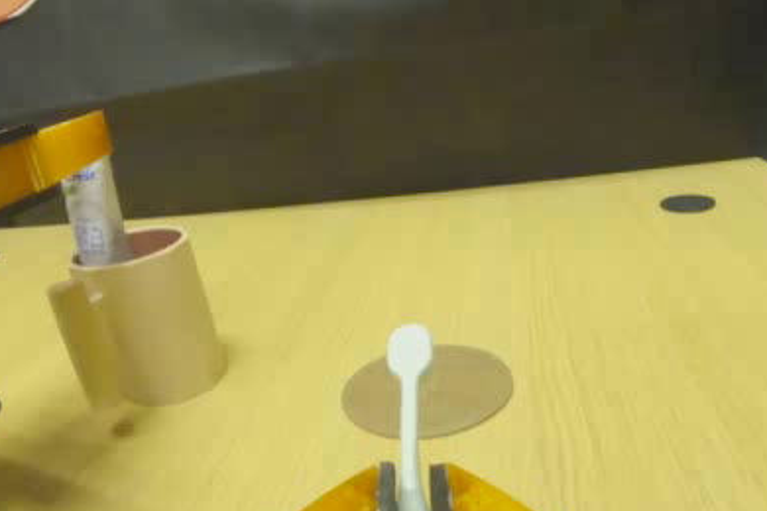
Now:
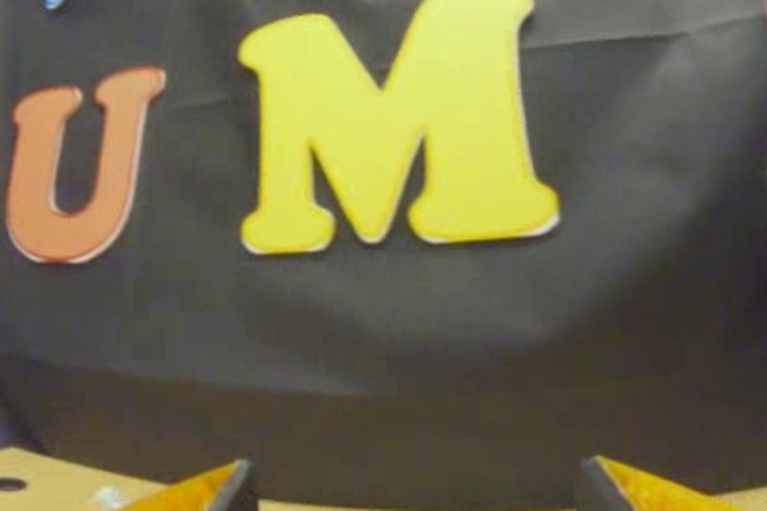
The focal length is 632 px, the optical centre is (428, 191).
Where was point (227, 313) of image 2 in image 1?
[157, 21]
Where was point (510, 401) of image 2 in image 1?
[428, 60]
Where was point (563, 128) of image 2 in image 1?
out of view
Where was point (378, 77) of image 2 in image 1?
out of view
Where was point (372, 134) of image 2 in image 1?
out of view
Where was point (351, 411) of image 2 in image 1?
[281, 90]
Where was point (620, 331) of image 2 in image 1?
out of view
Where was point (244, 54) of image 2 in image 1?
out of view
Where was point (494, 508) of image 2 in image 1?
[428, 176]
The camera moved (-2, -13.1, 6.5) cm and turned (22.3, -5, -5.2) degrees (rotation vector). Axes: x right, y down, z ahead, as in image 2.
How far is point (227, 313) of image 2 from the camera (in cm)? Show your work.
Match in image 1: (157, 21)
Lens distortion: too large to triangulate
Depth ≈ 68.2 cm
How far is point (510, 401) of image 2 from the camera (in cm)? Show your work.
Match in image 1: (428, 60)
Lens distortion: too large to triangulate
Depth ≈ 58.6 cm
